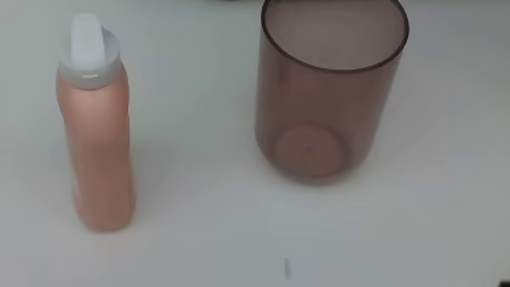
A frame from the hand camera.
To put the mauve cup where the pink bottle is, should it go right or left in the photo?
[A] right [B] left
-> B
In the picture, does the path from the pink bottle to the mauve cup go down or up?
[A] down [B] up
-> B
Is the 60 mm finger gap too small to fit the pink bottle?
[A] No [B] Yes
-> A
